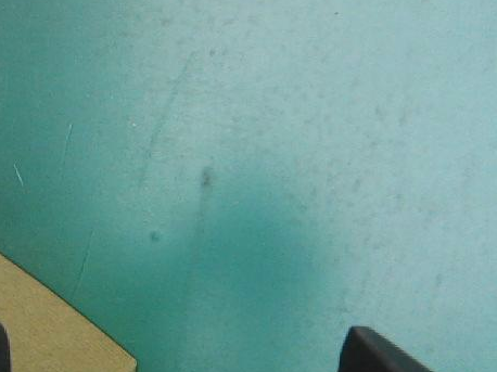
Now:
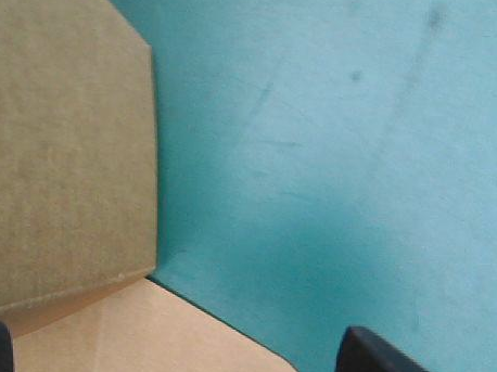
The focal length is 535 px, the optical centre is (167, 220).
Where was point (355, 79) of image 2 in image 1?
[154, 239]
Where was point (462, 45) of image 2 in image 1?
[231, 198]
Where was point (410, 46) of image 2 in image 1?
[191, 204]
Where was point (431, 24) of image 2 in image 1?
[203, 184]
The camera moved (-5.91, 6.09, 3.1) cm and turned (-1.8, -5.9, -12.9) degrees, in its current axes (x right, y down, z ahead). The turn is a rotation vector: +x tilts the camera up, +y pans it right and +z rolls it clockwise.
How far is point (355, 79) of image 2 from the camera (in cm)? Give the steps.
Same point in image 1: (154, 239)
Lens distortion: small
Without the rotation = (154, 239) rotated by (1.8, 5.9, 12.9) degrees = (207, 225)
Shift in x = 207 - 355 = -148 px
Pixels from centre = 207 - 167 = 40 px
Depth = (focal length * move right - pixels from centre * move ahead) / shift = (535 * (-5.91) - 40 * 3.1) / (-148) = (-3161.85 - 124) / (-148) = -3285.85 / (-148) = 22.2 cm
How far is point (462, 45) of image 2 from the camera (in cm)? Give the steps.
Same point in image 1: (231, 198)
Lens distortion: small
Without the rotation = (231, 198) rotated by (1.8, 5.9, 12.9) degrees = (293, 202)
Shift in x = 293 - 462 = -169 px
Pixels from centre = 293 - 167 = 126 px
Depth = (focal length * move right - pixels from centre * move ahead) / shift = (535 * (-5.91) - 126 * 3.1) / (-169) = (-3161.85 - 390.6) / (-169) = -3552.45 / (-169) = 21.0 cm
